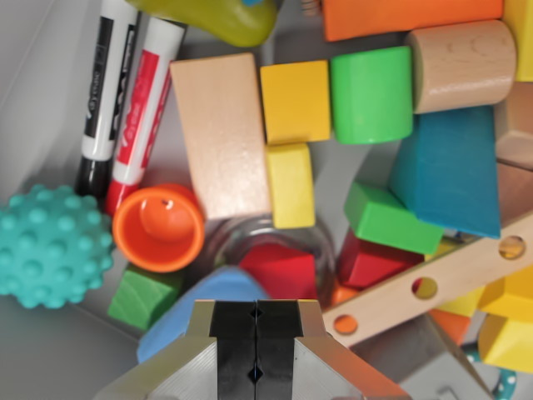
<question>Does the yellow cube at (295, 87) fit in 20mm of space side to side? (Y/N)</question>
<answer>N</answer>
